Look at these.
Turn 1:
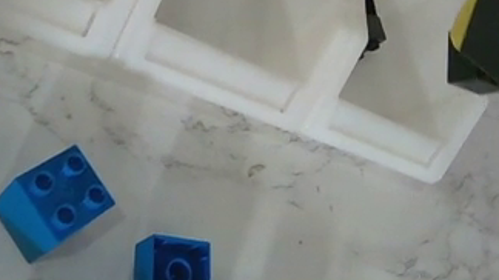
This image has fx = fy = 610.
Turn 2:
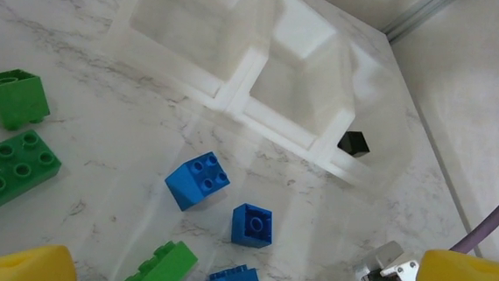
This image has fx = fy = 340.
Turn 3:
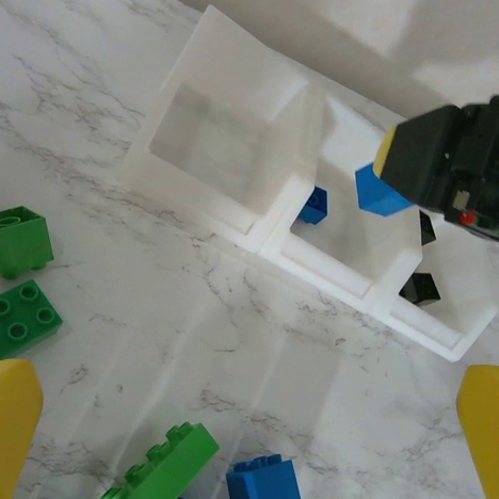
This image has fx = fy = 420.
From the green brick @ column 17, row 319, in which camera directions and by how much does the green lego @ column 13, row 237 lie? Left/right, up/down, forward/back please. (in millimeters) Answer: 8 mm to the left, 45 mm up and 10 mm forward
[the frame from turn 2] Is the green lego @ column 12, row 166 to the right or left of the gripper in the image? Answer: left
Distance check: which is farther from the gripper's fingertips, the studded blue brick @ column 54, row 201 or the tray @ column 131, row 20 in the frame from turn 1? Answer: the tray
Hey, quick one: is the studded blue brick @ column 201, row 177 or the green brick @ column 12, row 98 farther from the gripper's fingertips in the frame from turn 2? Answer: the green brick
